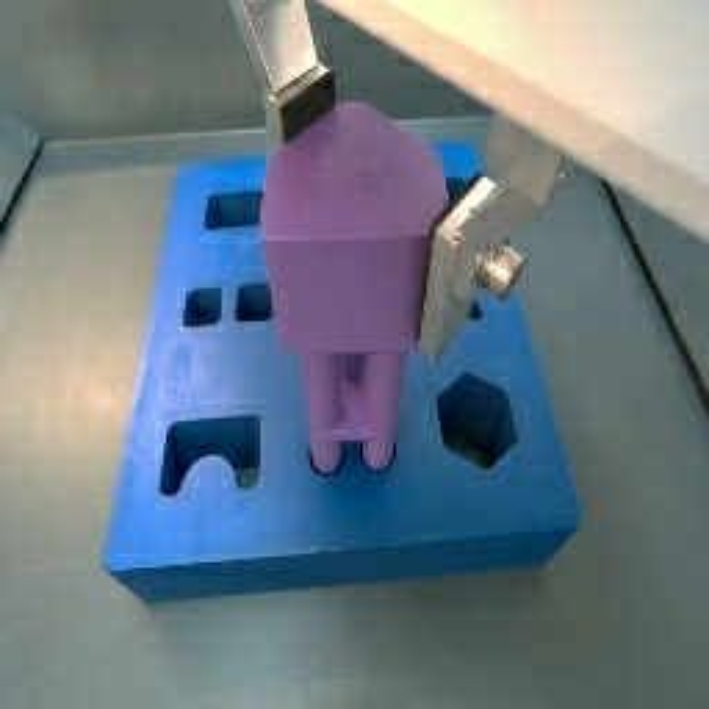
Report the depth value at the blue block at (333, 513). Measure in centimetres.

It's roughly 20.8 cm from the lens.

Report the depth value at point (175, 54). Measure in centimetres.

It's roughly 38.3 cm from the lens.

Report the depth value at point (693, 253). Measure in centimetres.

It's roughly 30.1 cm from the lens.

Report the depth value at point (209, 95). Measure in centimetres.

It's roughly 40.5 cm from the lens.

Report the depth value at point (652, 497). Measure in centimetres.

It's roughly 26.2 cm from the lens.

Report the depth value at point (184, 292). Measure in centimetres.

It's roughly 27.2 cm from the lens.

